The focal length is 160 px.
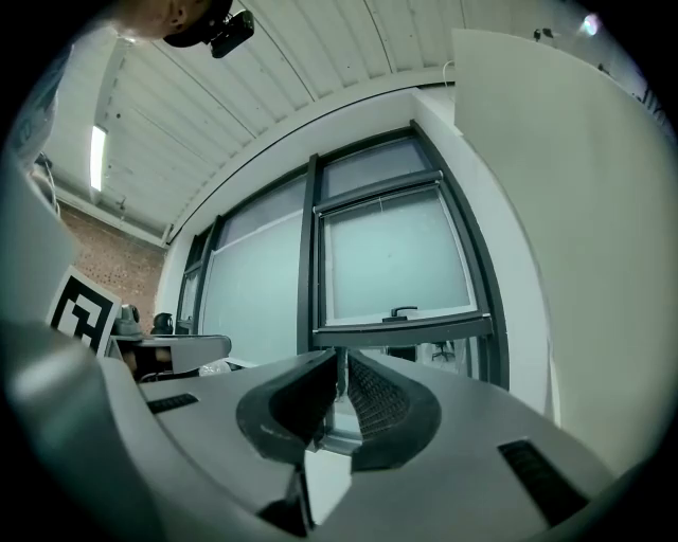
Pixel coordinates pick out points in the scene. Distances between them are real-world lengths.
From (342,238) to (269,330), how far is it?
0.797 meters

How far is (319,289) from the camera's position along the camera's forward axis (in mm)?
894

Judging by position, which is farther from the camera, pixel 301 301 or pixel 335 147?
pixel 335 147

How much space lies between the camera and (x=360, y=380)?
8.8 centimetres

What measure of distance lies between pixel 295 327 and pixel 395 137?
1.716 metres

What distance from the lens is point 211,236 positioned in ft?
5.814

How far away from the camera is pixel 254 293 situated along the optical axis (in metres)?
1.178

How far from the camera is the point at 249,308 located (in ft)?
3.803

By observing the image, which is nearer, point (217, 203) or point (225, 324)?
point (225, 324)

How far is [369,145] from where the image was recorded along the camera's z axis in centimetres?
121.3

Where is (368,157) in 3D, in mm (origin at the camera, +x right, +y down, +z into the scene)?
(235, -1014, 1230)

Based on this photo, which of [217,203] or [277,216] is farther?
[217,203]

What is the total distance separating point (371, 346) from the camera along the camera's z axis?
693 millimetres

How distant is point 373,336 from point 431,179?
2.996ft

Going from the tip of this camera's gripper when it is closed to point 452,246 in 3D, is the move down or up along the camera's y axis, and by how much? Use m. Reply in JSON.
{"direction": "up", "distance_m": 0.185}

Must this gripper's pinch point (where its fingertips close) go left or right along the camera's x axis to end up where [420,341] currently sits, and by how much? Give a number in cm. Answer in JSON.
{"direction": "right", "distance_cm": 34.2}

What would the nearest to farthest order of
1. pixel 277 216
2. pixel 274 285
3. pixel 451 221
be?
pixel 451 221 → pixel 274 285 → pixel 277 216

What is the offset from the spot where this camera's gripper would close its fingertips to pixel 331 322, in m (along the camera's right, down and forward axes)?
(-0.051, 0.231, 0.762)

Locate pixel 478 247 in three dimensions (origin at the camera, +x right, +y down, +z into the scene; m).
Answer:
(0.603, -0.108, 0.576)

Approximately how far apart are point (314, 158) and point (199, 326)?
2.192 m

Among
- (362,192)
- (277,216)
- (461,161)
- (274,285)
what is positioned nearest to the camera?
(461,161)

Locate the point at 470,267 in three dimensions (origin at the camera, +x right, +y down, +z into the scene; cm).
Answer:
(57.9, -1.9, 60.3)

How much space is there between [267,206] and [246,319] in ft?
3.813

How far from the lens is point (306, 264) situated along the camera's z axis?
3.008 ft

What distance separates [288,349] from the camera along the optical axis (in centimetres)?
90.5

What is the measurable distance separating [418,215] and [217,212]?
247.7 centimetres

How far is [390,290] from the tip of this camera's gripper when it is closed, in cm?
73.8
